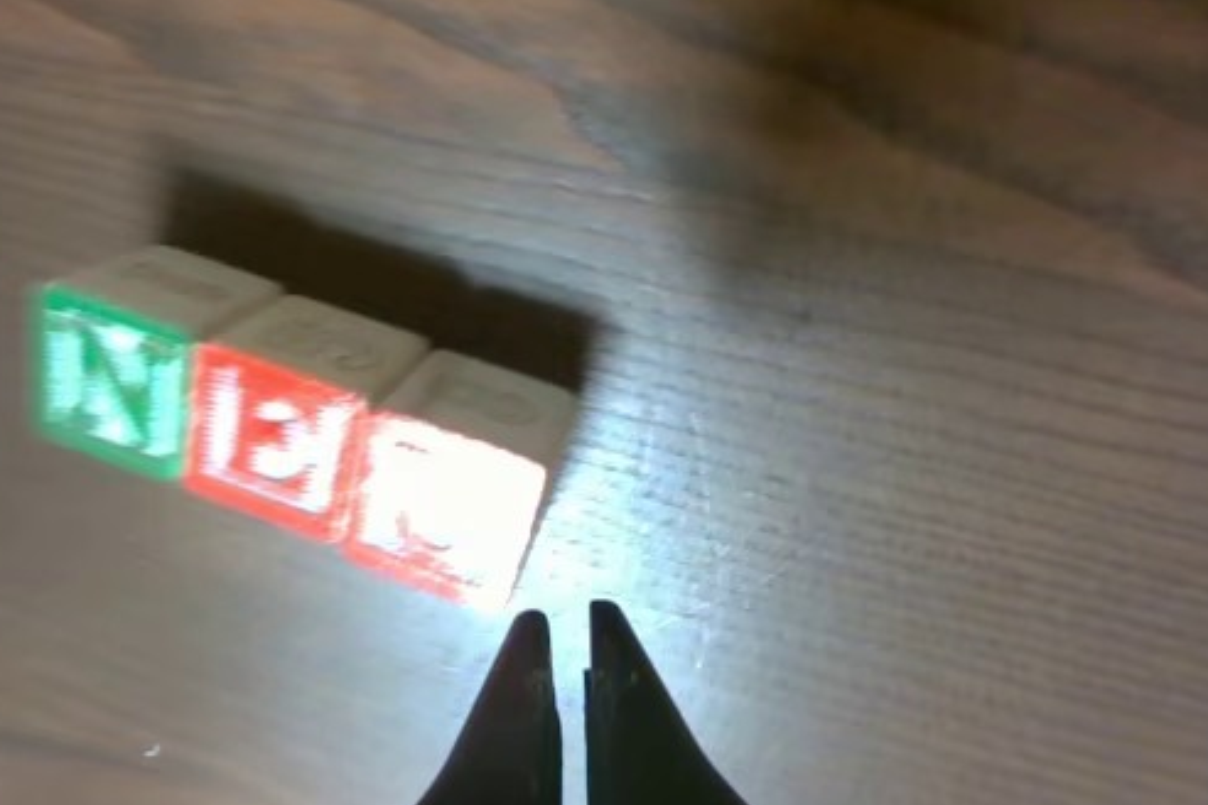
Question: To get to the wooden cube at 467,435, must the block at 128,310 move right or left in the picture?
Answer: right

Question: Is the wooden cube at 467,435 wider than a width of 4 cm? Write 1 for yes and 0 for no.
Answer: 0

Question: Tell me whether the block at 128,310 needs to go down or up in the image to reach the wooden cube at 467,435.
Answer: down

